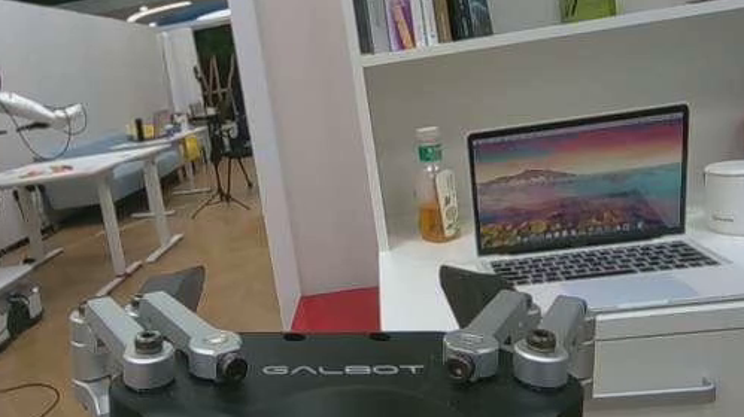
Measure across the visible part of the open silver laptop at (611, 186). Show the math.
Actual span: about 24.5 cm
Endpoints: (602, 116), (628, 307)
Apparent span = sqrt((628 - 602)^2 + (307 - 116)^2) = 193 px
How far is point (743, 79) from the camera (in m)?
1.146
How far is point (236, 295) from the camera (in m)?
3.123
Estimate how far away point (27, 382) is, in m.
2.479
